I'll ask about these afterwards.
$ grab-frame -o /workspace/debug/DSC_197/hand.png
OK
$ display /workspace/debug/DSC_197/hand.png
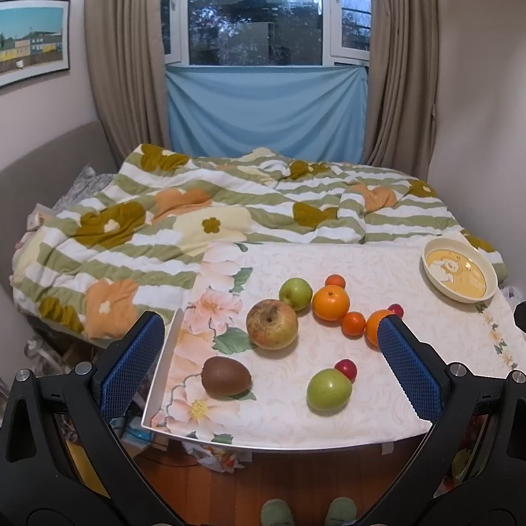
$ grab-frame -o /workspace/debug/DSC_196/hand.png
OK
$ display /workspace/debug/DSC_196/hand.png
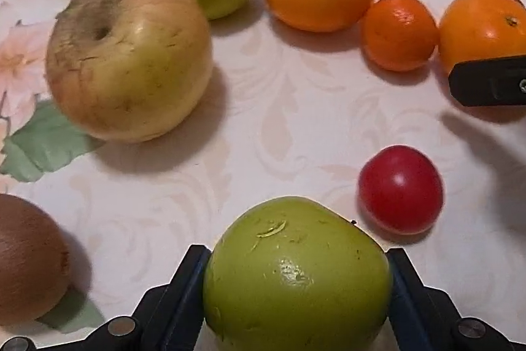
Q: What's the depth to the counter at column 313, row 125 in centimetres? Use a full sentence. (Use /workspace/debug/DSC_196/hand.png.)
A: Along the camera's viewing axis, the counter at column 313, row 125 is 16.6 centimetres out.
